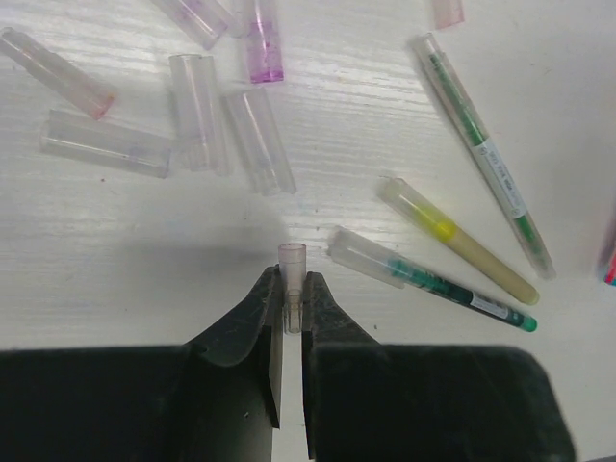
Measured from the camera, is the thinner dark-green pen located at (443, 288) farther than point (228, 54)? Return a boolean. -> true
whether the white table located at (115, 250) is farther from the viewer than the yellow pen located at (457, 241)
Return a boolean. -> false
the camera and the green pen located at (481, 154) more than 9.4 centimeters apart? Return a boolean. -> true
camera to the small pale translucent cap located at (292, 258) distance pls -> around 14.8 centimeters
